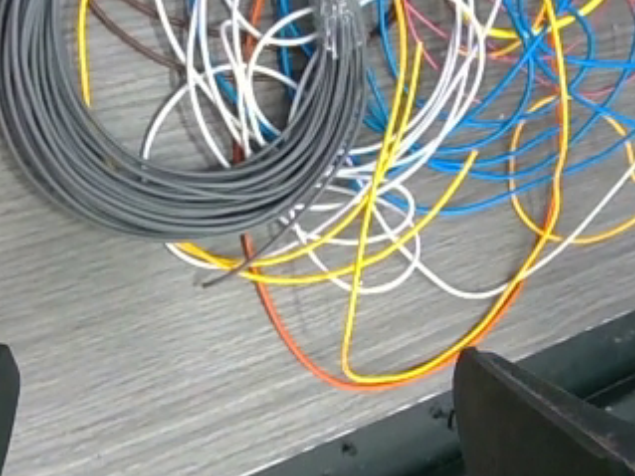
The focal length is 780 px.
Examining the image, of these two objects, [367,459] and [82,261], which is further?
[367,459]

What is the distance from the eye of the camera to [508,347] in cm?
34.6

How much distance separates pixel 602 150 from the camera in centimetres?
36.2

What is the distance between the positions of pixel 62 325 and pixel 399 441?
0.548 ft

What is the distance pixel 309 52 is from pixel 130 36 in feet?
0.201

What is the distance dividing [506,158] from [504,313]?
67 mm

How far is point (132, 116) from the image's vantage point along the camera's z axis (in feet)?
0.803

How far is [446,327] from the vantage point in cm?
32.6

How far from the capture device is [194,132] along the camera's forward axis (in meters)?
0.257

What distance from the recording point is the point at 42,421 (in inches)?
9.44

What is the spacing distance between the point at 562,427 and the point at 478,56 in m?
0.206

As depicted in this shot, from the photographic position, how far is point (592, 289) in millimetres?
371

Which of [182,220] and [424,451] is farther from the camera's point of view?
[424,451]

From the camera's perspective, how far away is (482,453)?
5.26 inches

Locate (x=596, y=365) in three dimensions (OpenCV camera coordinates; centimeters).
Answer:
(14.0, 6.5, 40.5)

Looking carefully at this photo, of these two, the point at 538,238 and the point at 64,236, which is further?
the point at 538,238

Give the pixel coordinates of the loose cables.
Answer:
(508,28)

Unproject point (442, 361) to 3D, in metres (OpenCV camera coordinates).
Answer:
(0.051, 0.051, 0.325)

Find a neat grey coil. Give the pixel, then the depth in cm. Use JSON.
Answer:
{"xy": [180, 48], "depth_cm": 24.6}
